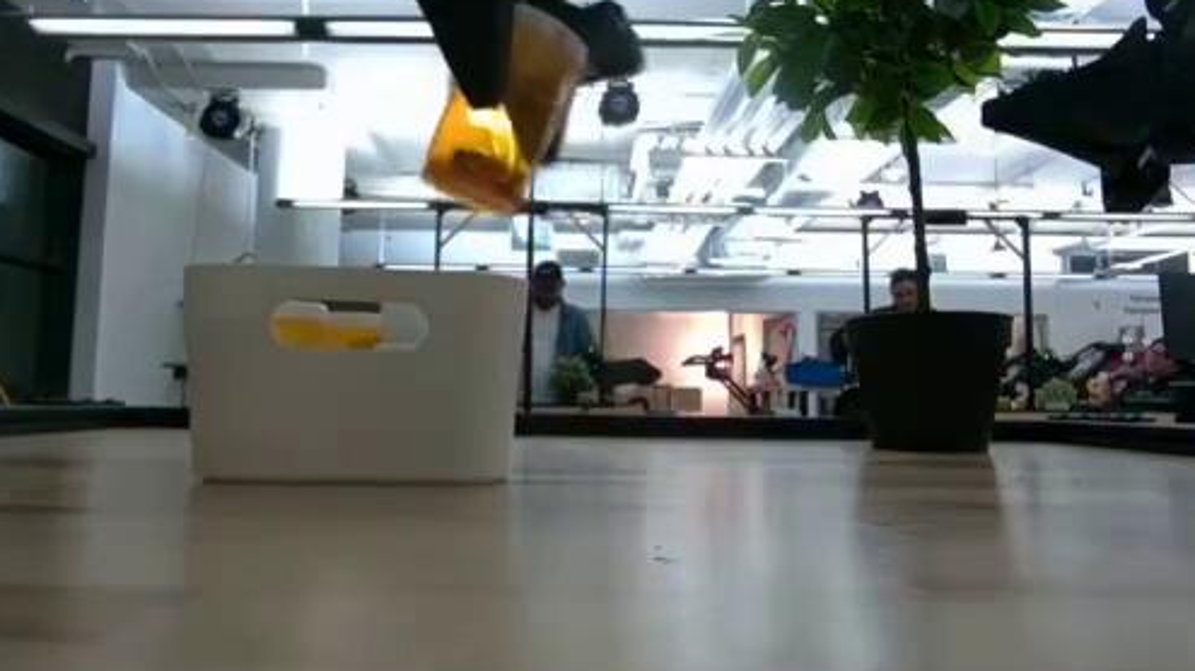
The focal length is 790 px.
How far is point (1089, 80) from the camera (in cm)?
41.4
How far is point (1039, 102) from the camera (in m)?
0.42
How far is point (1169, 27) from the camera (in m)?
0.44
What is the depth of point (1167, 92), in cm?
38.1
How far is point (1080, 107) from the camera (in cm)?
41.4
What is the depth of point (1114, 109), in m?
0.40
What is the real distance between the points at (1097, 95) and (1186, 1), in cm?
6.8
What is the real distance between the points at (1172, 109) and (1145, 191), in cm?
8.5
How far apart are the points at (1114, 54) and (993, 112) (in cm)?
5.9
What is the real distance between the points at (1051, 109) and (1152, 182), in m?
0.09
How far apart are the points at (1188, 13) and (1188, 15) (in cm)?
0.1
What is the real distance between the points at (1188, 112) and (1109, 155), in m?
0.04
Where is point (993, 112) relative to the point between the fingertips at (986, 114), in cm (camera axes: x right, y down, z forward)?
0.1, 0.0, -0.6
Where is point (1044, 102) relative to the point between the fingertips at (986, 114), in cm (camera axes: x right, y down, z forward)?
2.0, -0.1, -2.1
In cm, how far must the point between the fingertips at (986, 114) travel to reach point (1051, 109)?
3.3
